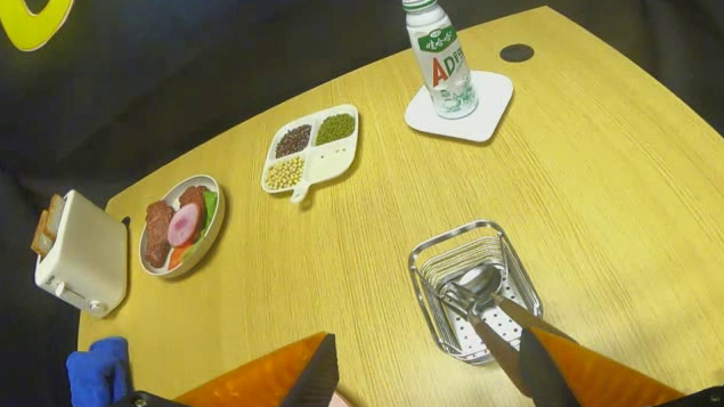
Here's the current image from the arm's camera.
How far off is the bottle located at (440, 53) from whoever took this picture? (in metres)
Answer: 0.397
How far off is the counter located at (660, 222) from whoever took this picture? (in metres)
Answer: 0.271
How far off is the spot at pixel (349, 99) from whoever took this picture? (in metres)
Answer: 0.610
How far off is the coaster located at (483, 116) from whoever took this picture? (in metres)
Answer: 0.449
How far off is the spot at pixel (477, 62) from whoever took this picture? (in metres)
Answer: 0.543
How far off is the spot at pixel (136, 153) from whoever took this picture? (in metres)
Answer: 0.760
